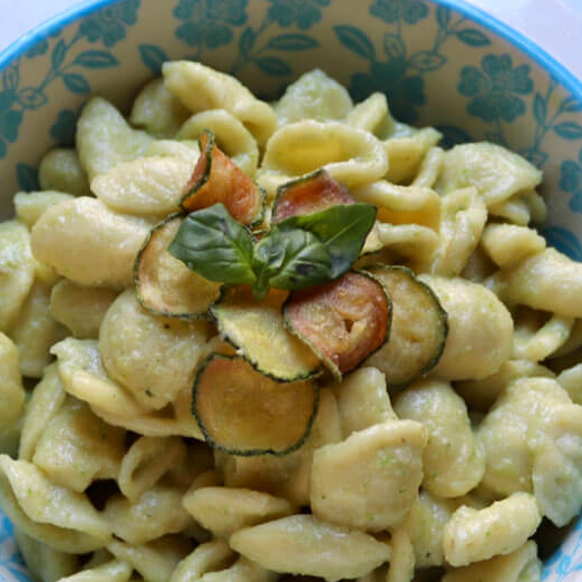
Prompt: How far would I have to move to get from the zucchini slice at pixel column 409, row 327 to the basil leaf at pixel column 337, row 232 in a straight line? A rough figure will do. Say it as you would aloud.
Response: Twenty-eight millimetres.

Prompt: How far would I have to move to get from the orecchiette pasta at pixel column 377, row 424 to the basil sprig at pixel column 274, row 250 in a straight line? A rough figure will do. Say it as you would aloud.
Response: Forty-four millimetres.

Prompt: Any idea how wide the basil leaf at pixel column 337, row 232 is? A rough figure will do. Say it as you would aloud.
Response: Sixteen millimetres.

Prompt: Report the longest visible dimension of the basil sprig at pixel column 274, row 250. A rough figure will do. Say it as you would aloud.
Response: Forty-two millimetres.

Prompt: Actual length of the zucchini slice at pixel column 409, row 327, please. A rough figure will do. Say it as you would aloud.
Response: Twenty-five millimetres.

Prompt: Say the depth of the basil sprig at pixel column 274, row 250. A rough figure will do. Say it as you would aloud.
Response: Three hundred thirty-seven millimetres.

